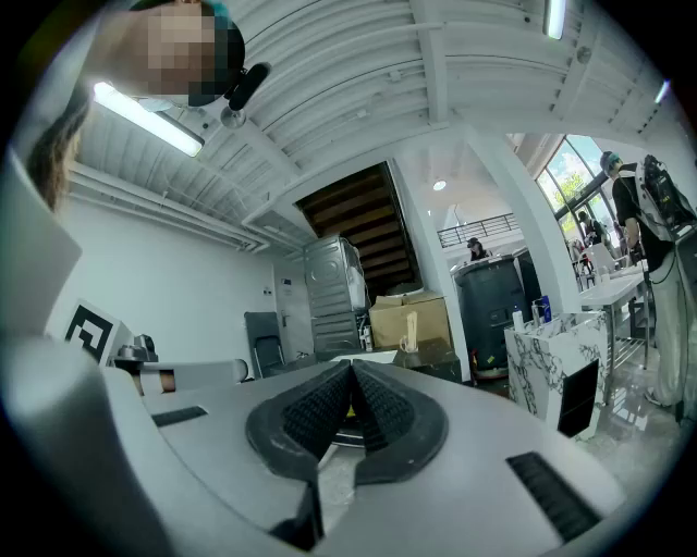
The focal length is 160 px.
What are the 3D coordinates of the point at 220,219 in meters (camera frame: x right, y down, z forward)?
(-2.135, -1.000, 2.237)

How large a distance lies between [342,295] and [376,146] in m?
1.57

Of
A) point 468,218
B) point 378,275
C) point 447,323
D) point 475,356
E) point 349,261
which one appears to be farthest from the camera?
point 468,218

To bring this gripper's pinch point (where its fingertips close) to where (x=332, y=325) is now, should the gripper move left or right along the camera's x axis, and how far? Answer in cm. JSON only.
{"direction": "left", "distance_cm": 16.1}

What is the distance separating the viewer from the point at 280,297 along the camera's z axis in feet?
10.62

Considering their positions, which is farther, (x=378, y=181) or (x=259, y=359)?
(x=259, y=359)

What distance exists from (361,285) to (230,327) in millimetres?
2088

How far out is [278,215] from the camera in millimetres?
2440

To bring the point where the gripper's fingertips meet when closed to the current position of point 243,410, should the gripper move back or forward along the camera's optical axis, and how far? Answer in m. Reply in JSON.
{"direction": "back", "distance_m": 0.063}

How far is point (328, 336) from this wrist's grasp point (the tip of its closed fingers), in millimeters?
1586

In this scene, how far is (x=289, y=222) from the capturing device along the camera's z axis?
2.67 m

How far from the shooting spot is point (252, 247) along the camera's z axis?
105.42 inches

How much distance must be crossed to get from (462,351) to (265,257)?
3481 mm

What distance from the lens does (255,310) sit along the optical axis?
2649 mm

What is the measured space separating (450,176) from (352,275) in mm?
5252

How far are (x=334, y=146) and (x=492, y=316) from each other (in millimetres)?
2292

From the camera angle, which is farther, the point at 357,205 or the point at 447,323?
the point at 357,205

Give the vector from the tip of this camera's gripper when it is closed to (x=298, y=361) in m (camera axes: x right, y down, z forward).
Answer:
(-0.347, 0.522, 0.952)

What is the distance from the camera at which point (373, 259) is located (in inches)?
115.59

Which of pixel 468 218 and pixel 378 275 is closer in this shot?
pixel 378 275

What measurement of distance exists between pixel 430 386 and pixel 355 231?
102.63 inches

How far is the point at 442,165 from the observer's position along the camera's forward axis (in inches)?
159.25

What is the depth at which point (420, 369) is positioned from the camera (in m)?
0.58

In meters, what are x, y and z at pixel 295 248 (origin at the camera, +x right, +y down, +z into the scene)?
(-1.072, -0.615, 3.160)

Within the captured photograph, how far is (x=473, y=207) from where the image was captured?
16.154 ft

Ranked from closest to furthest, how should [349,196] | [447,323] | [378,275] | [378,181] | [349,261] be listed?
[447,323] → [349,261] → [378,181] → [349,196] → [378,275]

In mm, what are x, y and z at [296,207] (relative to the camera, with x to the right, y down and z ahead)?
(-738, -1010, 2138)
